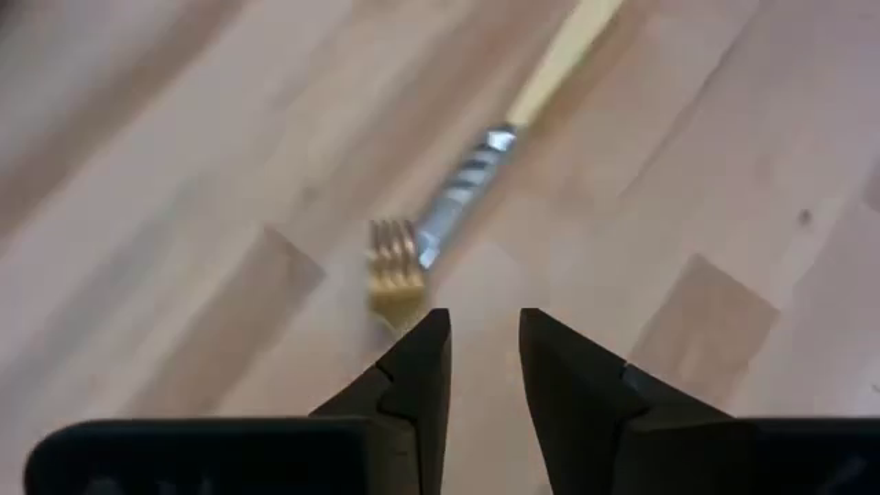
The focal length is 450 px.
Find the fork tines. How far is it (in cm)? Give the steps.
Position in the image: (396, 268)
Opposite edges: (398, 220), (398, 326)
Size in the image = 326 - 220 = 106 px
Actual size: about 5.0 cm
Distance = focal length * actual size / size in the image = 450 * 5.0 / 106 = 21.2 cm
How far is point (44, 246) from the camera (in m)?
0.215
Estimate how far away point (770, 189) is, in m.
0.220
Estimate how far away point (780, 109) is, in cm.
23.0
